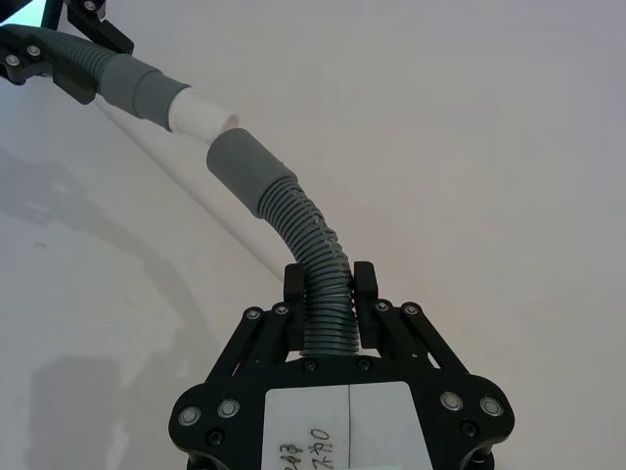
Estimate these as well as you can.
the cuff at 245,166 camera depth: 17.4 cm
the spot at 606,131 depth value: 30.9 cm
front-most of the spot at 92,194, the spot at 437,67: the spot at 437,67
